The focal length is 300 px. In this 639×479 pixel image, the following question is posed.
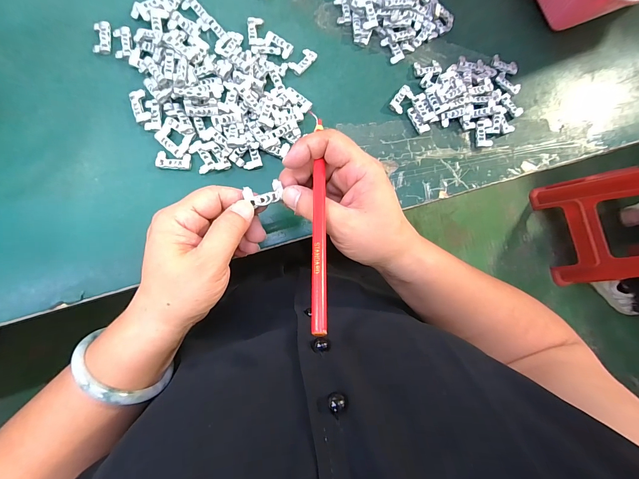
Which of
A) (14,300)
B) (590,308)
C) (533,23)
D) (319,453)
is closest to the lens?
(319,453)

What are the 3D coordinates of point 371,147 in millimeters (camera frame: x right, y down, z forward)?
(55, -98, 318)

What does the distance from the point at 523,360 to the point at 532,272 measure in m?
1.102

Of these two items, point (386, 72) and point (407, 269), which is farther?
point (386, 72)

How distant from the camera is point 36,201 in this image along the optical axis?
266 mm

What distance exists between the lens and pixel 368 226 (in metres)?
0.207

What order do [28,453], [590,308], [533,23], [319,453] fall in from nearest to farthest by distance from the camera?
1. [319,453]
2. [28,453]
3. [533,23]
4. [590,308]

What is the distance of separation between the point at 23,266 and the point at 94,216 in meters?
0.069

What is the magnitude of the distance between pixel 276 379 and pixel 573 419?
17.0 centimetres

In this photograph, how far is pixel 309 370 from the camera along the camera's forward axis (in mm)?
177

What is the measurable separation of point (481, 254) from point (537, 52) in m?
0.872

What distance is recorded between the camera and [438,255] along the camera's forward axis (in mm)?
244

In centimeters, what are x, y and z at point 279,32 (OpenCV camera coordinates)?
(-4.1, -21.7, 31.3)

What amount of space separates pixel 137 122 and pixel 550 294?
143.9 centimetres

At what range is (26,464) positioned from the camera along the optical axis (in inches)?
7.57

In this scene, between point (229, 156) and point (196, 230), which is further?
point (229, 156)

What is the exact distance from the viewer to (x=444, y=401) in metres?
0.164

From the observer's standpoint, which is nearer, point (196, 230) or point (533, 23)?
point (196, 230)

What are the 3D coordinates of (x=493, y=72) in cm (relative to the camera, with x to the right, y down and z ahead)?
(19.8, -19.0, 33.9)

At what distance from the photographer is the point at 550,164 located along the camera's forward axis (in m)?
0.345

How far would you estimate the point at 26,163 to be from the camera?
270 millimetres

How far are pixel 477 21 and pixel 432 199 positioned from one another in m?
0.227

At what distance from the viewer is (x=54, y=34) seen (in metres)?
0.287
